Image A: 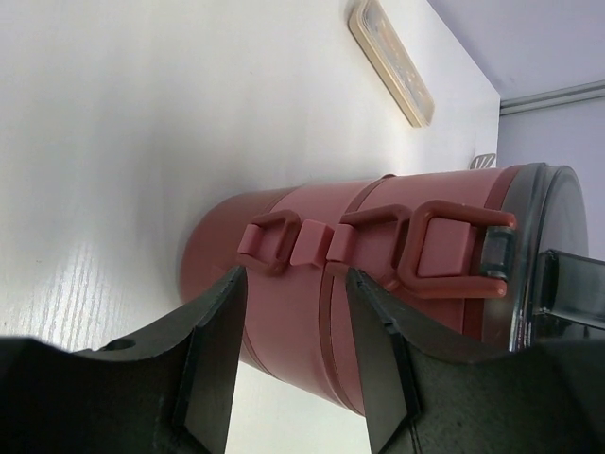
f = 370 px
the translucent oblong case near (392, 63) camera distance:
0.485 metres.
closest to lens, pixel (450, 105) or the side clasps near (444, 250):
The side clasps near (444, 250).
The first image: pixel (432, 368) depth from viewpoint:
0.057 metres.
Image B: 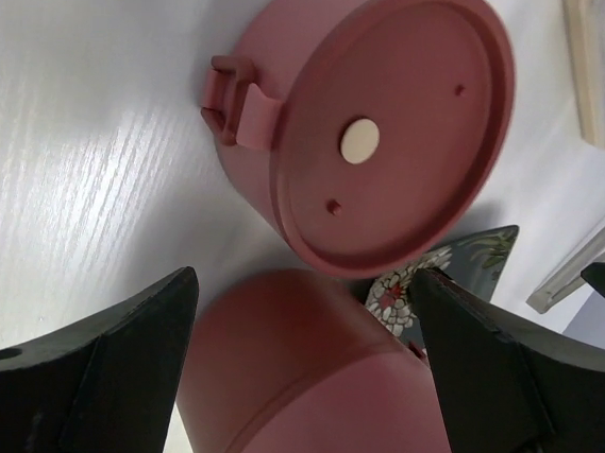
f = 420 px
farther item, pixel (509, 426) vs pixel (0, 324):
Pixel (0, 324).
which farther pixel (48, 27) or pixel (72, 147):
Pixel (72, 147).
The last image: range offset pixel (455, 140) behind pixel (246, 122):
0.060 metres.
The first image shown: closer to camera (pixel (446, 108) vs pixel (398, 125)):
Pixel (398, 125).
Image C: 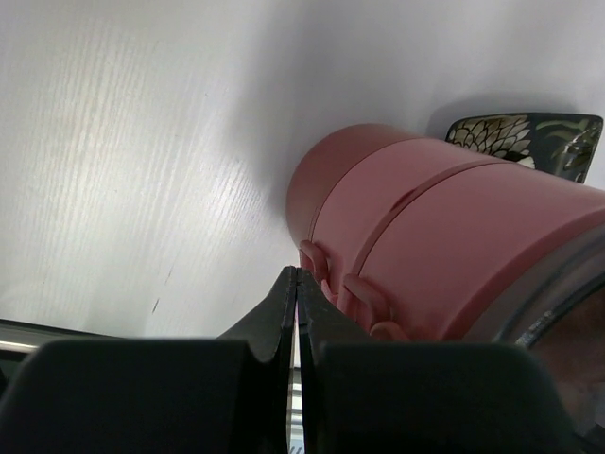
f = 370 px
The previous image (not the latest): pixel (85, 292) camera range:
0.223 metres.
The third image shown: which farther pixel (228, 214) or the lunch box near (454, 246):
Pixel (228, 214).
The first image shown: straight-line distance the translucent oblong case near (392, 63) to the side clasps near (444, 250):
0.424 metres.
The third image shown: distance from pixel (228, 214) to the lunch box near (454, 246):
0.224 metres.
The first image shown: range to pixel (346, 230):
0.166 metres.
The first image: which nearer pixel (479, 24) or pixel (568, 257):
Pixel (568, 257).
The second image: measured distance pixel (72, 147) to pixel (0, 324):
0.099 metres.
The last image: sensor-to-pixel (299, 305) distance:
0.107 metres.
